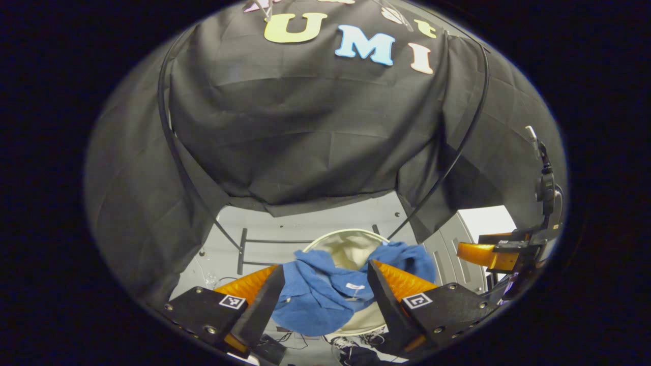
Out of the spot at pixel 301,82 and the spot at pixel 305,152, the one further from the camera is the spot at pixel 305,152.
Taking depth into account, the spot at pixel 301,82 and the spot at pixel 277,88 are 4.5 in apart.
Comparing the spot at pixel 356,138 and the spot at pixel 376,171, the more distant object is the spot at pixel 376,171.
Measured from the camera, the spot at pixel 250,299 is 3.0 in away.
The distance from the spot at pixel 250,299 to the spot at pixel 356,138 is 36.2 in.
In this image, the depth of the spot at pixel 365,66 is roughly 22.9 in.
